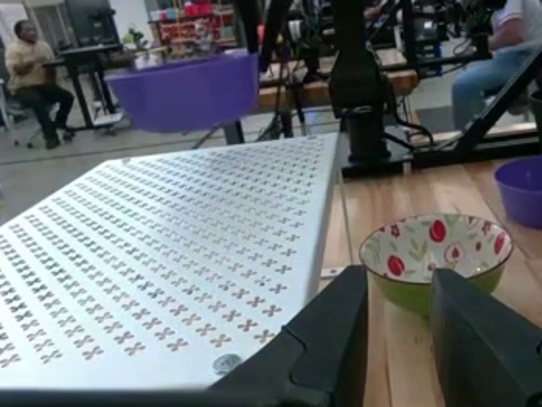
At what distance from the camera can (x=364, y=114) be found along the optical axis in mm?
675

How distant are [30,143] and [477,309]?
15.659 ft

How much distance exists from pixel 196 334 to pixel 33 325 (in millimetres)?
74

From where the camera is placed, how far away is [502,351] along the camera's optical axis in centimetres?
6.5

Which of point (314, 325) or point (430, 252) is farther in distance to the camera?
point (430, 252)

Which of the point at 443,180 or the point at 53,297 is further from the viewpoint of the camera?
the point at 443,180

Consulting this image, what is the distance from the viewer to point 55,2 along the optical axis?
13.906ft

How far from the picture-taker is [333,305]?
83mm

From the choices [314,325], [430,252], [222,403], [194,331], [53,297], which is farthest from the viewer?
[430,252]

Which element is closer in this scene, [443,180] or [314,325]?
[314,325]

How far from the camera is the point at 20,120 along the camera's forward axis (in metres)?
4.421

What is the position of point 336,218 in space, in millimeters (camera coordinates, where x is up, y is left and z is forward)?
(-17, -76, 575)

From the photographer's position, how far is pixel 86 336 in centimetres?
19.0

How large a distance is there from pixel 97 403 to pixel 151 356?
13.8 centimetres

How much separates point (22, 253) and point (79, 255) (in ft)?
0.140

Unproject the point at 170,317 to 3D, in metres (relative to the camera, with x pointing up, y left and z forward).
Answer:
(-0.041, 0.035, 0.187)

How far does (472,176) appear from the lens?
60.2 centimetres

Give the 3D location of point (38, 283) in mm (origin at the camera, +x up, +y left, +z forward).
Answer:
(-36, 102, 246)

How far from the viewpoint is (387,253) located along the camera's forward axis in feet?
1.358

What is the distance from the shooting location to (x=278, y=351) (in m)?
0.068

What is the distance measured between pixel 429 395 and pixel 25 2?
472.1 centimetres

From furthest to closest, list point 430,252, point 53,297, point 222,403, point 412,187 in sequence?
point 412,187
point 430,252
point 53,297
point 222,403

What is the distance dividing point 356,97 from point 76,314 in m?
0.519
